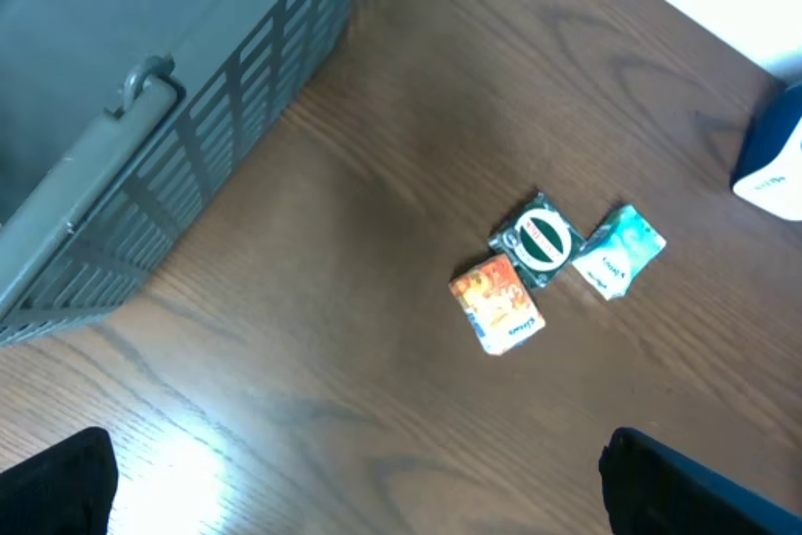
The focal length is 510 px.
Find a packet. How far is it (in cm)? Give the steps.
Location: (539, 239)
Edge pixels: (515, 218), (562, 267)
Size in the image = sqrt((562 - 515)**2 + (267 - 218)**2) = 68 px
Real size ~ 6.1 cm
Distance = focal length * real size / size in the image = 510 * 6.1 / 68 = 45.8 cm
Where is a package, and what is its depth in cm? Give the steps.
Location: (490, 292)
Edge pixels: (476, 267), (519, 342)
Size in the image = sqrt((519 - 476)**2 + (342 - 267)**2) = 86 px
Real size ~ 7.5 cm
Distance = focal length * real size / size in the image = 510 * 7.5 / 86 = 44.5 cm
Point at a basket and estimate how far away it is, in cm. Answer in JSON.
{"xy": [14, 242], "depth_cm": 16.9}
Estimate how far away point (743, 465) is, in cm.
48.0
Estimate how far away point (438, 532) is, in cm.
43.0
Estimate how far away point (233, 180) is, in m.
0.438
